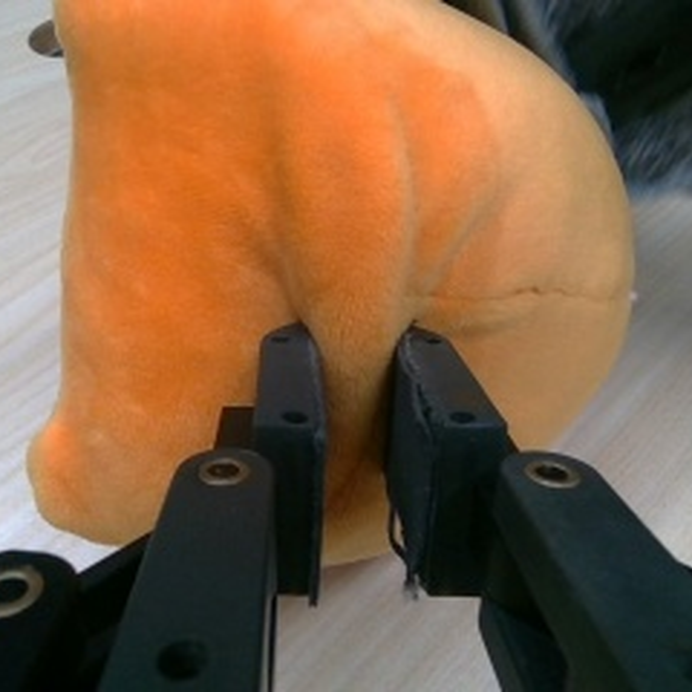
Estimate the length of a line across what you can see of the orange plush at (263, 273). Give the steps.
Real size ≈ 10.9 cm
Opposite edges: (64, 262), (625, 295)
Size in pixels = sqrt((625 - 64)^2 + (295 - 262)^2) = 562 px
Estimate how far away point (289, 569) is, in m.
0.079
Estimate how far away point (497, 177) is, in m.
0.107
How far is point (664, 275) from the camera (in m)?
0.225
